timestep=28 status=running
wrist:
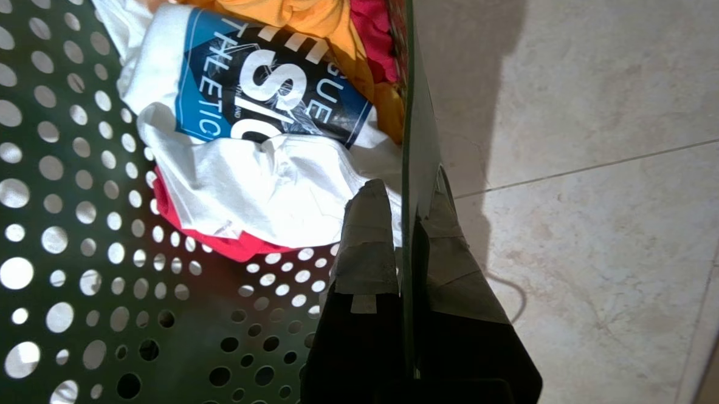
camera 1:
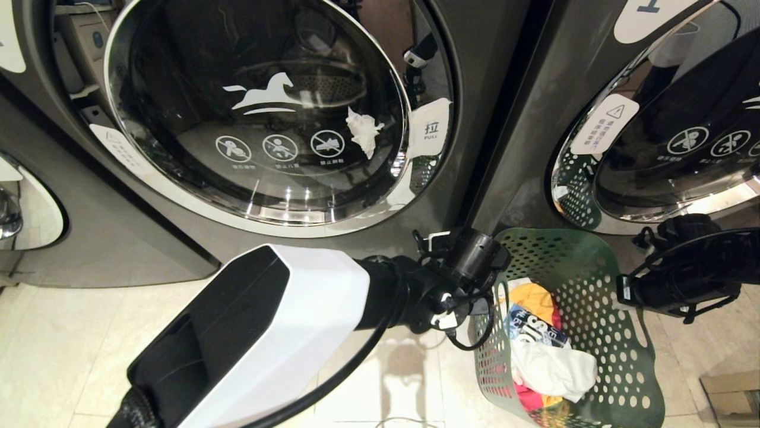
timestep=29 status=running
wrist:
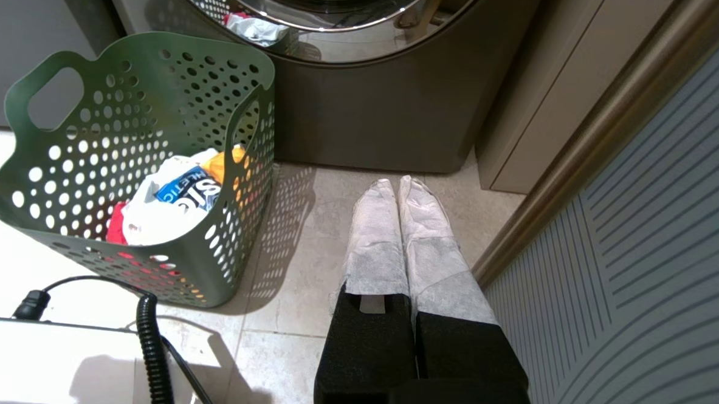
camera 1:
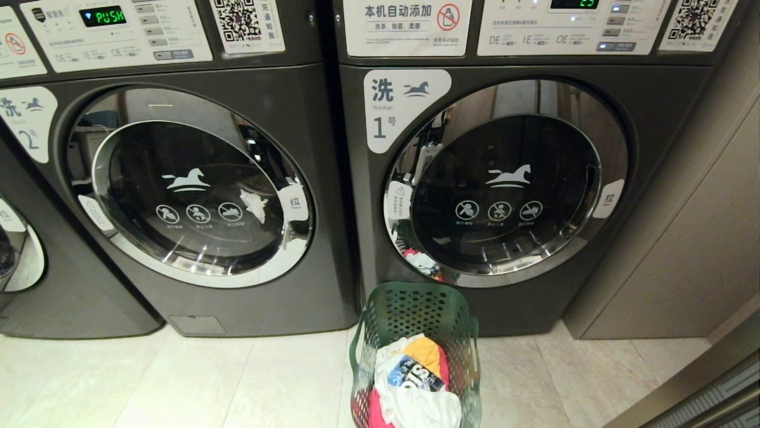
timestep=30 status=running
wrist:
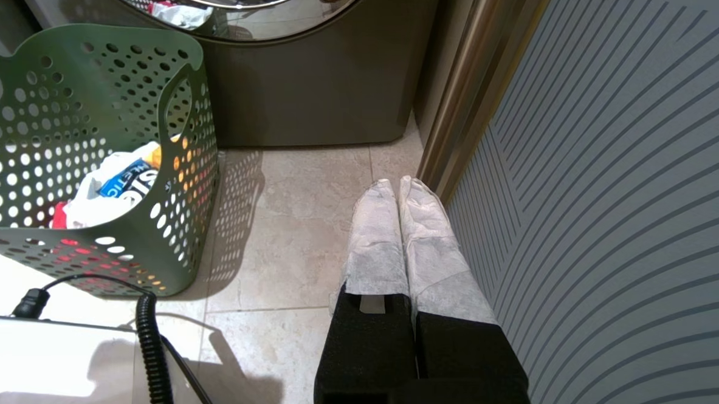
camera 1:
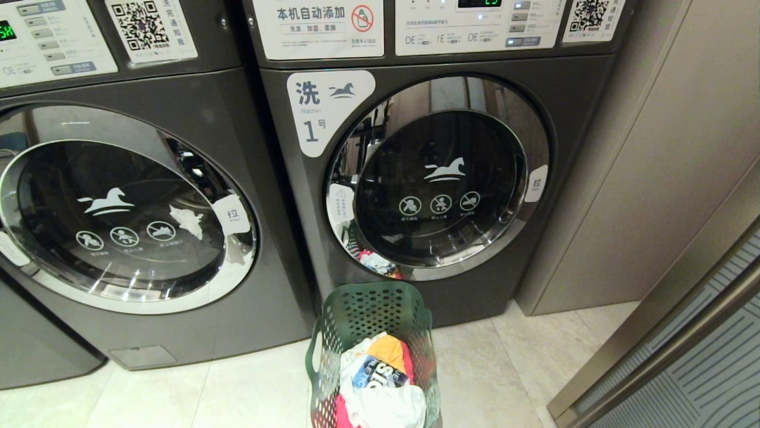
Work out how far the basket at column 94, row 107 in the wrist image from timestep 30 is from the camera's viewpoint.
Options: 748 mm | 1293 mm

748 mm

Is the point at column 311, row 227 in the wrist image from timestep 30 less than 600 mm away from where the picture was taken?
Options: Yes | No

No

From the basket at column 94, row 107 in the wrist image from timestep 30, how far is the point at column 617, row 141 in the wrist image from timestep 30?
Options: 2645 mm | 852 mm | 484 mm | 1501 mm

852 mm

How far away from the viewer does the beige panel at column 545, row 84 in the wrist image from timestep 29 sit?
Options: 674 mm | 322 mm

674 mm

